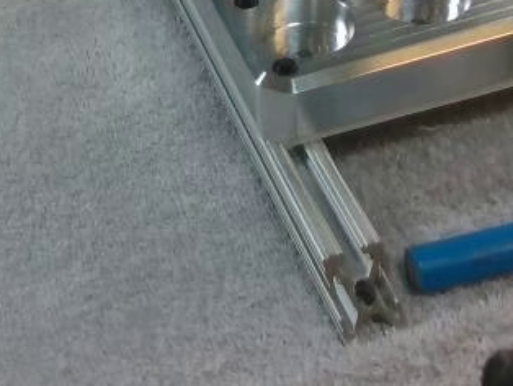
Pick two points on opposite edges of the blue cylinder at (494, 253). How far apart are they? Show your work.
Real size ≈ 1.8 cm
Endpoints: (489, 229), (500, 275)
Apparent size = √((500 - 489)² + (275 - 229)²) = 47 px
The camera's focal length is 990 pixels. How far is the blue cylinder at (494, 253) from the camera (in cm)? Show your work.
Depth = focal length × real size / apparent size = 990 × 1.8 / 47 = 37.9 cm
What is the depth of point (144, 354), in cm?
37.7
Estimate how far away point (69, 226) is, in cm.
42.5
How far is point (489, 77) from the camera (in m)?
0.420
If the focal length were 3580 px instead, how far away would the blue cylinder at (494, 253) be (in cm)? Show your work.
Depth = focal length × real size / apparent size = 3580 × 1.8 / 47 = 137.1 cm
